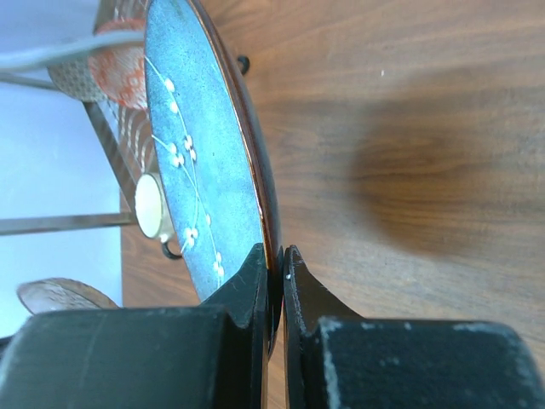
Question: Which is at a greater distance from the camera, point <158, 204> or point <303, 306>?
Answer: point <158, 204>

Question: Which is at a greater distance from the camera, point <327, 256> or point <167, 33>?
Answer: point <327, 256>

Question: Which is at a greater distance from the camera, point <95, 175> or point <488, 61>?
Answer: point <95, 175>

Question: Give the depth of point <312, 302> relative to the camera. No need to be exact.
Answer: about 0.08 m

